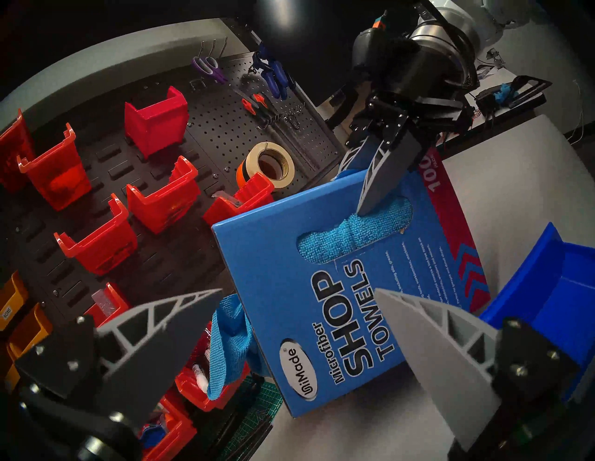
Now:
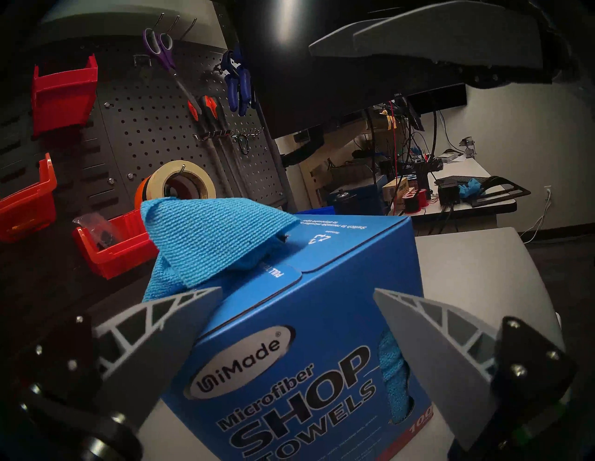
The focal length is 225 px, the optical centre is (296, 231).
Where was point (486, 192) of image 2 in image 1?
[519, 93]
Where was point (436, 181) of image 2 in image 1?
[475, 98]
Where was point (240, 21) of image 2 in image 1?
[257, 26]
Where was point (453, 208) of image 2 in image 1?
[494, 115]
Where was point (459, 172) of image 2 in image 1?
[494, 83]
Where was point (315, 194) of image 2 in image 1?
hidden
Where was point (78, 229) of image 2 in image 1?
[220, 197]
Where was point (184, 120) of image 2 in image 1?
[245, 118]
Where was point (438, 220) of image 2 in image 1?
[485, 130]
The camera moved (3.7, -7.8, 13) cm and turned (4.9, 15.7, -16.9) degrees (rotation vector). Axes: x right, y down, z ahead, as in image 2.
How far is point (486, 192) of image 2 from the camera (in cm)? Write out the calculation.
Match in image 1: (519, 93)
Lens distortion: too large to triangulate
Depth: about 76.6 cm
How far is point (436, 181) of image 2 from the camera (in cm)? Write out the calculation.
Match in image 1: (475, 98)
Lens distortion: too large to triangulate
Depth: about 111.3 cm
